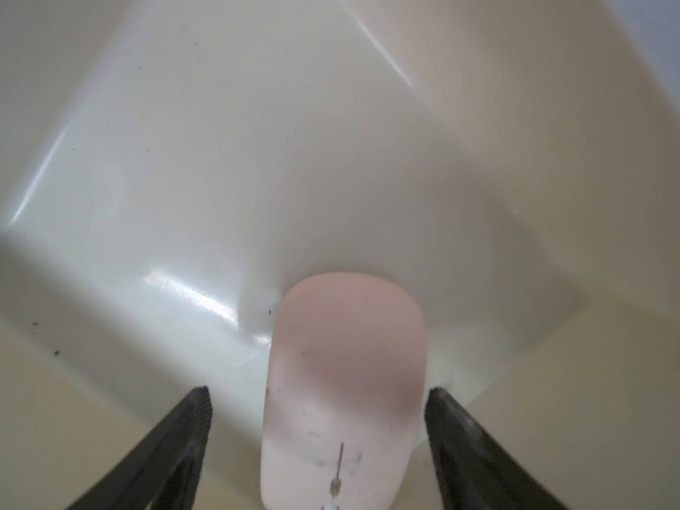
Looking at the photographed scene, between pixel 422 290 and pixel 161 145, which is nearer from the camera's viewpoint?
pixel 161 145

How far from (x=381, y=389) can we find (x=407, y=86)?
0.098 m

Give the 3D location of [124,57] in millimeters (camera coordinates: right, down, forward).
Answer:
(-73, -62, 88)

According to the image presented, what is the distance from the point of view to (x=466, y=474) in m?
0.078

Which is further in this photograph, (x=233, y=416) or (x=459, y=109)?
(x=233, y=416)

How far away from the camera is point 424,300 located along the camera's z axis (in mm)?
124

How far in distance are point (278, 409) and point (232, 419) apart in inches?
1.99

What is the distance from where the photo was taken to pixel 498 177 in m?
0.113

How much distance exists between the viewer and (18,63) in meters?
0.084

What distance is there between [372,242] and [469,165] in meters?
0.045

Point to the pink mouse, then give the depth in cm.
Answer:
(345, 376), 9.9 cm

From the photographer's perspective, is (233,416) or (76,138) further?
(233,416)

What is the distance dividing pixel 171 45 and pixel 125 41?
15 millimetres

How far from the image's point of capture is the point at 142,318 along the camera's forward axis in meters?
0.114

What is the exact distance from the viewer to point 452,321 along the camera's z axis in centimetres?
12.8

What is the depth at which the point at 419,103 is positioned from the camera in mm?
103

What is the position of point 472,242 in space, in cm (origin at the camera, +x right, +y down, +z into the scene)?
(5.3, -0.5, 11.9)

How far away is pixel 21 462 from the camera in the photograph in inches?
3.72
